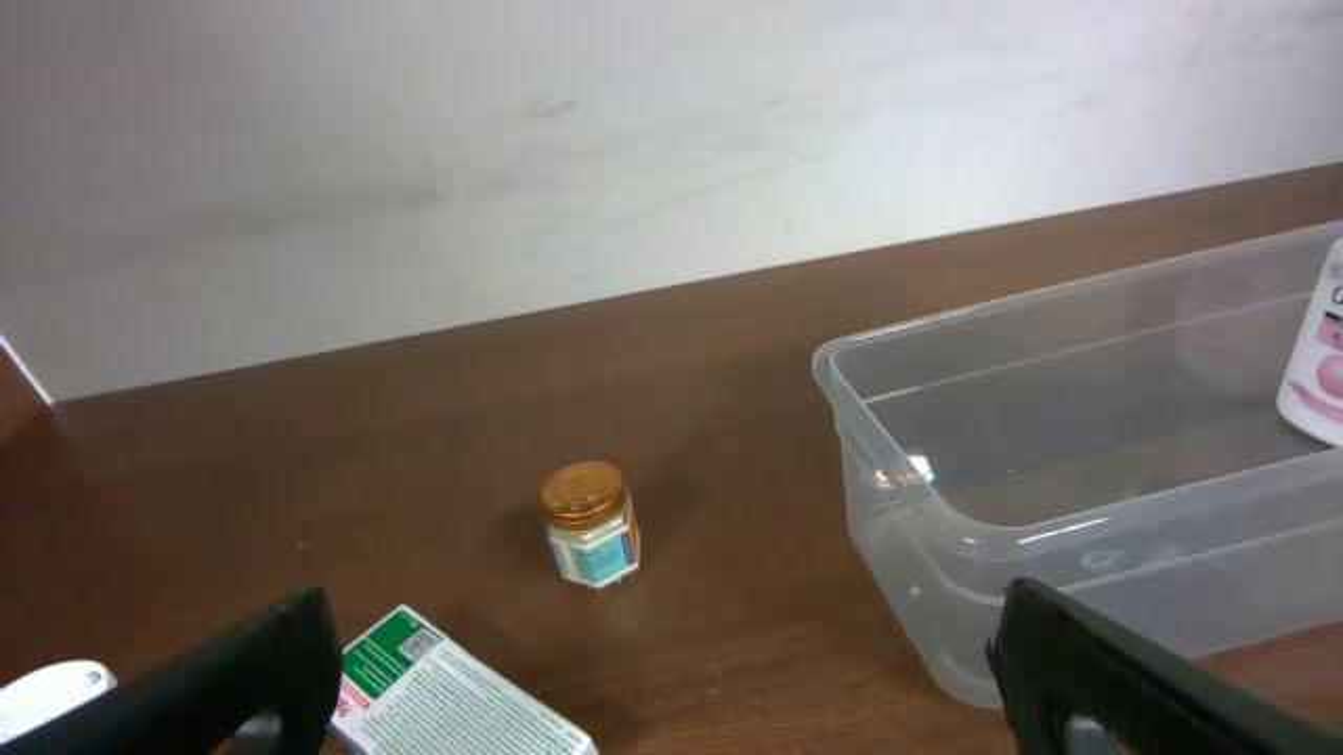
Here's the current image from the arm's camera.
Operator: Work out how far the container at (1075, 451) is from the camera's viewpoint. Answer in a sentence.
Robot: The distance between the lens and the container at (1075, 451) is 35.7 cm.
Operator: What is the longest measurement of the bottle at (584, 495)? Answer in a sentence.
Robot: The longest measurement of the bottle at (584, 495) is around 6.0 cm.
Operator: Give the 3D distance separating the bottle at (584, 495) and the container at (1075, 451). Answer in a sentence.
Robot: A string stretched from the bottle at (584, 495) to the container at (1075, 451) would measure 25.6 cm.
